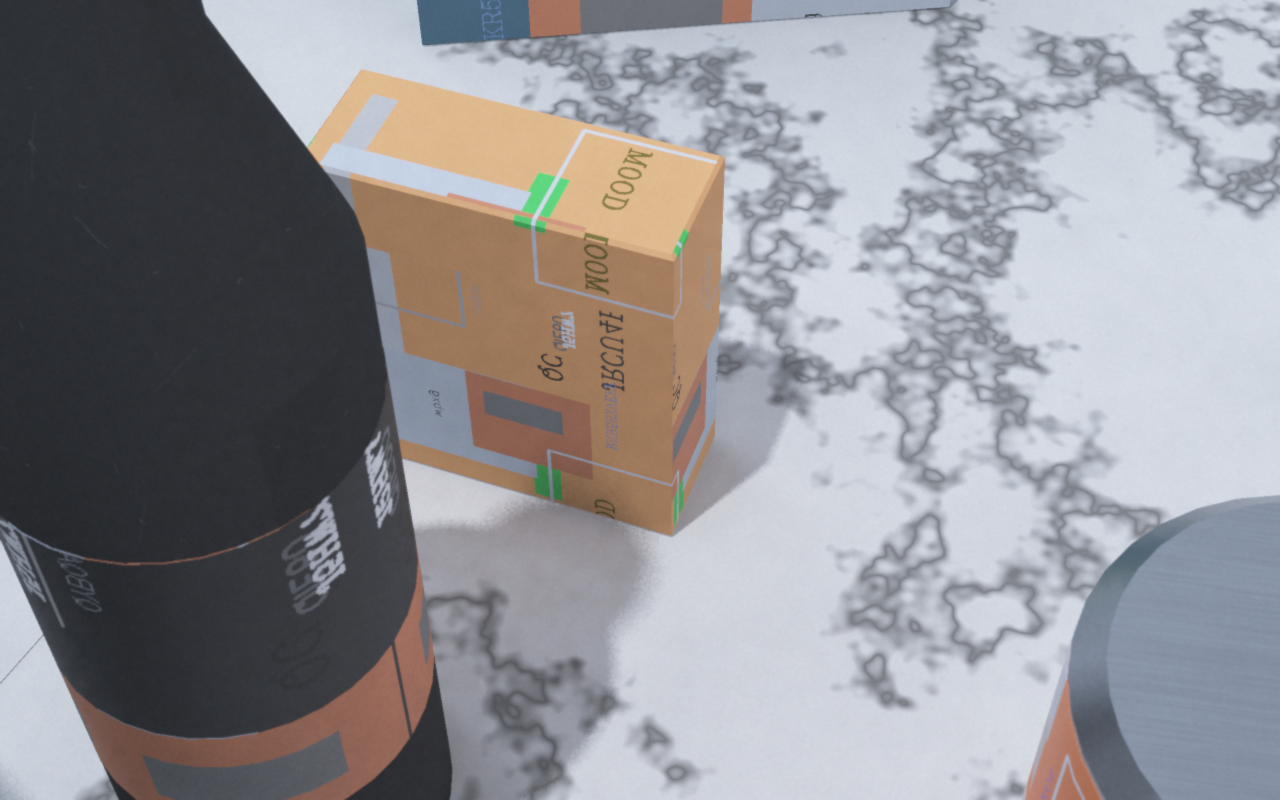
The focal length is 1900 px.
Compared with the spot at (1151, 163), is the box at (538, 293) closer to the camera?
A. No
B. Yes
B

If you measured from the camera, would the spot at (122, 499) or the spot at (454, 772) be closer?
A. the spot at (122, 499)
B. the spot at (454, 772)
A

What's the straight distance from the box at (538, 293) over to the spot at (518, 466)?
A. 56 mm
B. 30 mm
C. 105 mm
A

How far does the spot at (374, 637) lie from the point of view of this shot?
A. 534 mm
B. 292 mm
C. 159 mm
D. 87 mm
B

Is it more than 600 mm from the camera to the spot at (584, 687)?
A. Yes
B. No
B

Need depth of the spot at (299, 647) from the camera.
A. 608 mm
B. 277 mm
C. 411 mm
B

